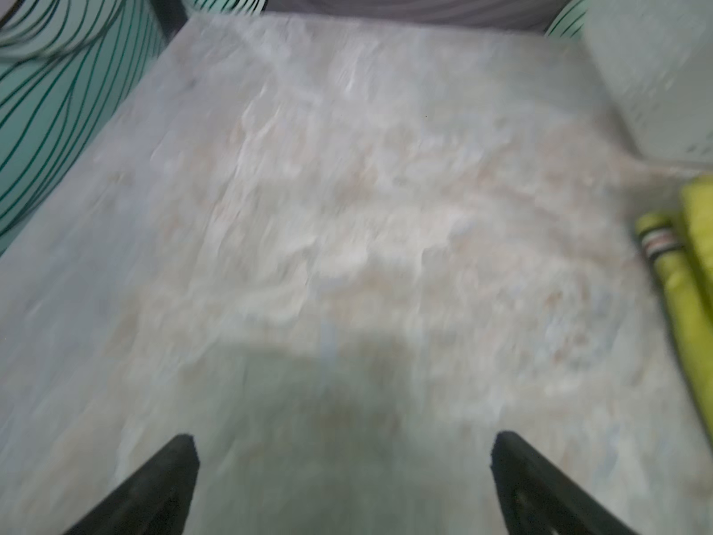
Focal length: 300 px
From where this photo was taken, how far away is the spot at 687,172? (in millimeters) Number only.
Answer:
232
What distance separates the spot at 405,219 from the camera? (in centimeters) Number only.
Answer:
20.8
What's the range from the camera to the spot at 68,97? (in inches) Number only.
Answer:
10.4
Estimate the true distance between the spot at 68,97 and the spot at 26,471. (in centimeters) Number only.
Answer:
29.3
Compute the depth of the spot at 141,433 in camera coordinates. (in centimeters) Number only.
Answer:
13.8
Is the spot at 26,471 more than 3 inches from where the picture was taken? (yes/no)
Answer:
Yes.
